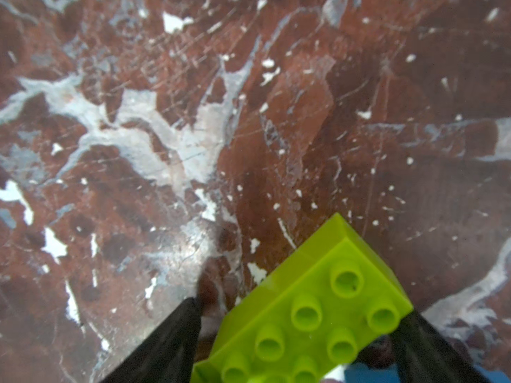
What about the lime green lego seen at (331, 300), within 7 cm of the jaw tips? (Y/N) Y
